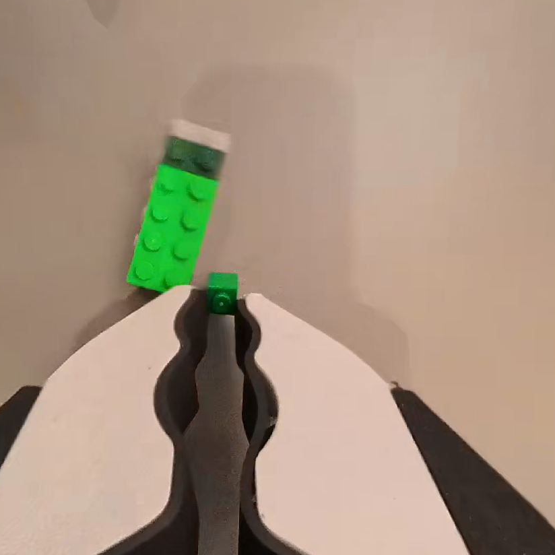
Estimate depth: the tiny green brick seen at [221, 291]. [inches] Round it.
The camera sees the tiny green brick seen at [221, 291] at a depth of 5 inches.

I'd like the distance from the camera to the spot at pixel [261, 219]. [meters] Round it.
The range from the camera to the spot at pixel [261, 219] is 0.16 meters.

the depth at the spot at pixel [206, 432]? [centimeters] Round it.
The distance between the lens and the spot at pixel [206, 432] is 15 centimeters.

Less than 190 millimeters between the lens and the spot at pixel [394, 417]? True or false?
true

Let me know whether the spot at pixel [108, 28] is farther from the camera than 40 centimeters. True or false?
false

